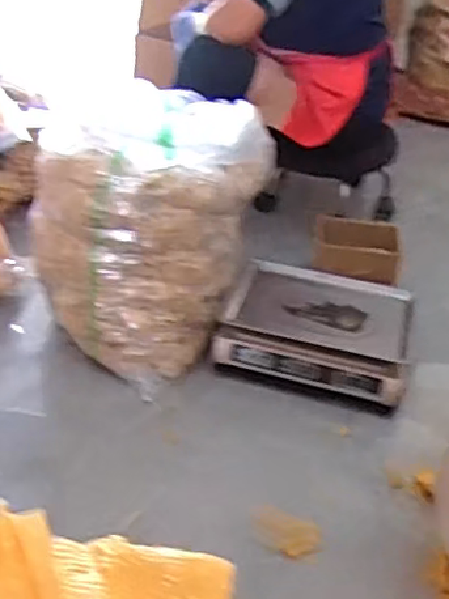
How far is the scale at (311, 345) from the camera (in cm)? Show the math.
Opposite edges: (221, 312), (408, 364)
Real size ≈ 35.0 cm
Apparent size = sqrt((408 - 221)^2 + (364 - 312)^2) = 194 px
Focal length ≈ 760 px
Depth = focal length * real size / apparent size = 760 * 35.0 / 194 = 137.1 cm
